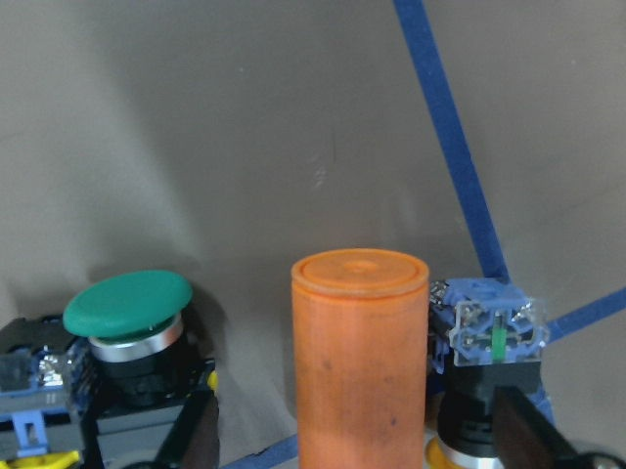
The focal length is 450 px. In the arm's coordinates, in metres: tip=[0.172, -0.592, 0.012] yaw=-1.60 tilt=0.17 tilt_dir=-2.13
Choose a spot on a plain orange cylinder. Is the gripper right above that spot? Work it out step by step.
Plain orange cylinder: at (359, 298)
Spot straight below the gripper: (350, 398)
Error right in the image: about -0.001 m
Error up in the image: about 0.043 m
Image right, in the arm's axes = (cos(yaw), sin(yaw)) = (cos(-1.60), sin(-1.60)) = (-0.029, -1.000)
Image up, in the arm's axes = (-sin(yaw), cos(yaw)) = (1.000, -0.029)
Move = error right * image right + error up * image up = -0.001 * (-0.029, -1.000) + 0.043 * (1.000, -0.029) = (0.043, 0.000) m
Goal = tip + move = (0.172, -0.592) + (0.043, 0.000) = (0.215, -0.592) m
Distance to move = sqrt(0.043^2 + 0.000^2) = 0.043 m
Lined up (within 0.02 m)? 0.043 >= 0.02, so no
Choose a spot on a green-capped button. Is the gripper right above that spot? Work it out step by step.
Green-capped button: at (127, 303)
Spot straight below the gripper: (350, 398)
Error right in the image: about -0.073 m
Error up in the image: about 0.040 m
Image right, in the arm's axes = (cos(yaw), sin(yaw)) = (cos(-1.60), sin(-1.60)) = (-0.029, -1.000)
Image up, in the arm's axes = (-sin(yaw), cos(yaw)) = (1.000, -0.029)
Move = error right * image right + error up * image up = -0.073 * (-0.029, -1.000) + 0.040 * (1.000, -0.029) = (0.042, 0.072) m
Goal = tip + move = (0.172, -0.592) + (0.042, 0.072) = (0.214, -0.520) m
Distance to move = sqrt(0.042^2 + 0.072^2) = 0.083 m
Lined up (within 0.02 m)? 0.083 >= 0.02, so no
